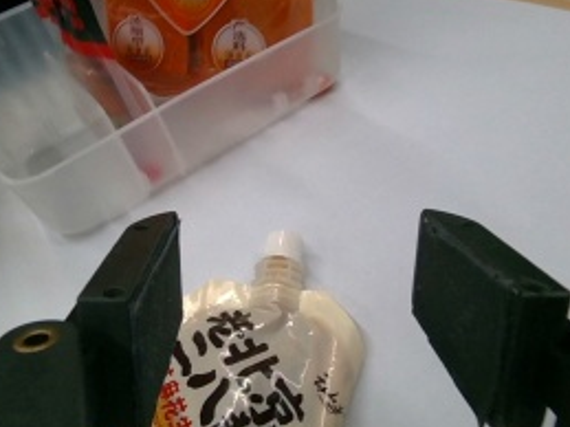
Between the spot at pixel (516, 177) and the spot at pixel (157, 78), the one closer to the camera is the spot at pixel (516, 177).
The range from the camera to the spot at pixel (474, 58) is 32.2 centimeters.
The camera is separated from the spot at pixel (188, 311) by 20.4 centimeters.
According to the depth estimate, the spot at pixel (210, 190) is 27.4 centimeters from the camera.
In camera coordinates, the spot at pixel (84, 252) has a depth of 25.8 centimeters.
